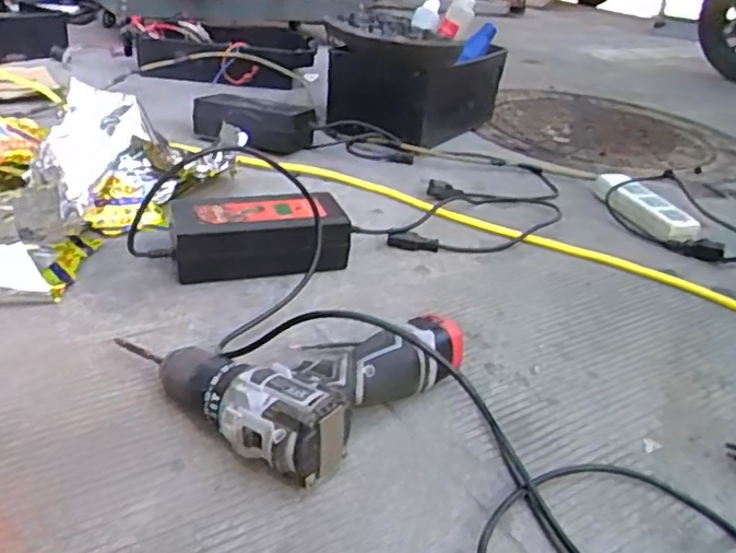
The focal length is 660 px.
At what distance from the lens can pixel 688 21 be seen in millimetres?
2035

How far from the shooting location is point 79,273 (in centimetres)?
64.6

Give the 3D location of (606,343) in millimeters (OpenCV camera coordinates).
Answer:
(227, 64, 631)

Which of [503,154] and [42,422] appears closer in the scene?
[42,422]

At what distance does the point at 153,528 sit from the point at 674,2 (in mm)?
2285

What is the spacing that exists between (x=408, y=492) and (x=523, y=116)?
99.9cm

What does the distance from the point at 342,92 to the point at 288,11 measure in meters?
0.74

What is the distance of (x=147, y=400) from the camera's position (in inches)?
19.75

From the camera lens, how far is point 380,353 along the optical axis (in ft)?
1.68

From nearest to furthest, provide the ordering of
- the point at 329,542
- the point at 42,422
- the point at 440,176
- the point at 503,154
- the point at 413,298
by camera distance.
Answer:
the point at 329,542, the point at 42,422, the point at 413,298, the point at 440,176, the point at 503,154

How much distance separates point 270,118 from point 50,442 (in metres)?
0.59

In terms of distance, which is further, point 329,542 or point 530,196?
point 530,196

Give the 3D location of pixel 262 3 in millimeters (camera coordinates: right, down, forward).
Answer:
(-267, -689, 1673)

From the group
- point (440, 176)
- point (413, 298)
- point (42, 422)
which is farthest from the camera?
point (440, 176)

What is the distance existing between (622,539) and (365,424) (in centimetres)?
19.3

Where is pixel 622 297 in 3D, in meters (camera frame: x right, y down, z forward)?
(0.281, 0.023, 0.728)

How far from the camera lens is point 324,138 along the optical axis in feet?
3.51

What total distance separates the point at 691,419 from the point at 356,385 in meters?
0.29

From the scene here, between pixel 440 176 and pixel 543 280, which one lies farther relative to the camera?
pixel 440 176

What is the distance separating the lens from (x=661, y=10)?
7.170 ft

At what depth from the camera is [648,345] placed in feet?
2.12

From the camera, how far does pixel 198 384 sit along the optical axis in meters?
0.47

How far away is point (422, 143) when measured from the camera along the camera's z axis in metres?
1.02
